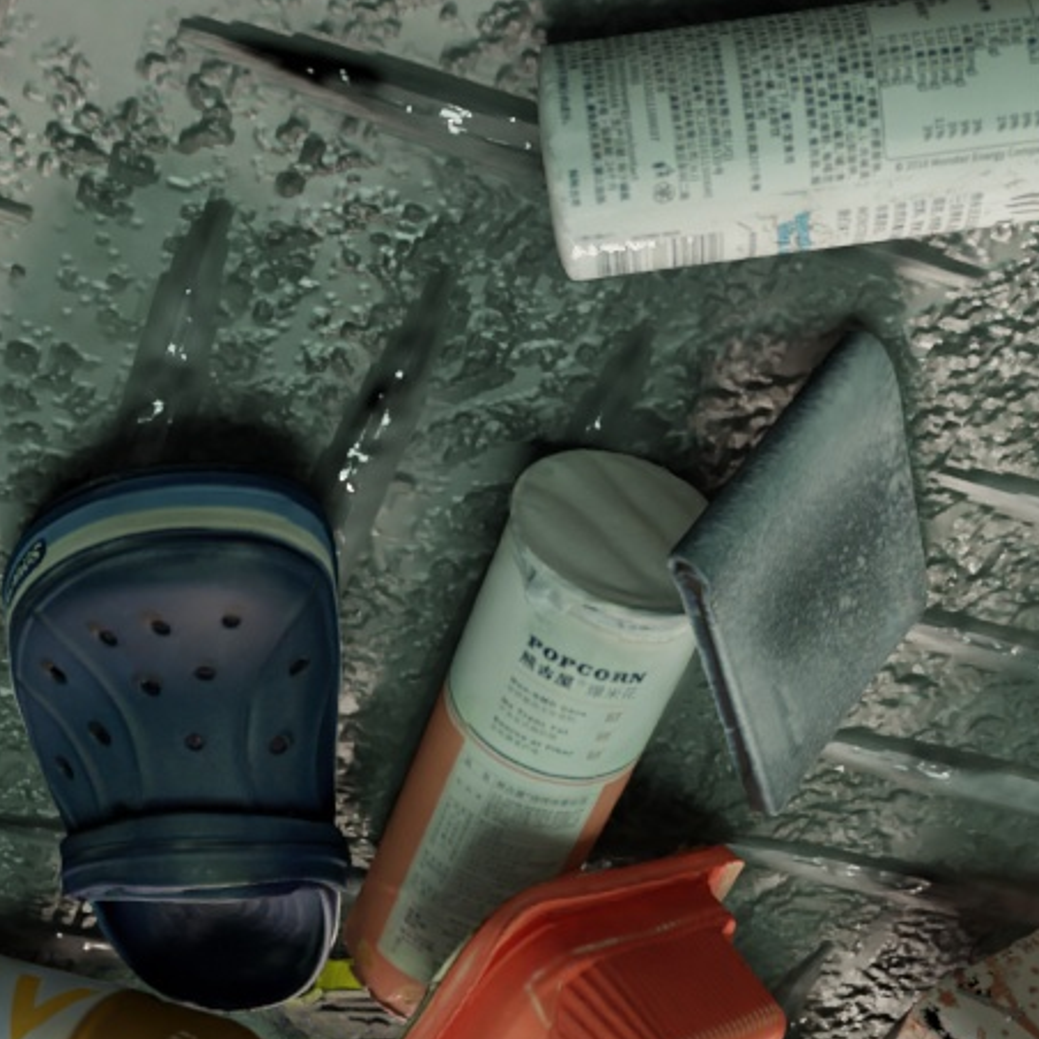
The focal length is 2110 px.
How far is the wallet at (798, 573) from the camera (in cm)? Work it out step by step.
Edge pixels: (868, 329), (764, 813)
Physical size parallel to the image plane ≈ 14.7 cm
Apparent size = √((868 - 764)² + (813 - 329)²) = 495 px
Distance = focal length · physical size / apparent size = 2110 · 14.7 / 495 = 62.7 cm
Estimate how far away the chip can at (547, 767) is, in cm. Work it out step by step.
Edge pixels: (626, 454), (407, 1016)
Physical size parallel to the image plane ≈ 19.7 cm
Apparent size = √((626 - 407)² + (1016 - 454)²) = 603 px
Distance = focal length · physical size / apparent size = 2110 · 19.7 / 603 = 68.9 cm
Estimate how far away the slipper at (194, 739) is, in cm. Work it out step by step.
Edge pixels: (174, 470), (191, 1007)
Physical size parallel to the image plane ≈ 17.3 cm
Apparent size = √((191 - 174)² + (1007 - 470)²) = 537 px
Distance = focal length · physical size / apparent size = 2110 · 17.3 / 537 = 68.0 cm
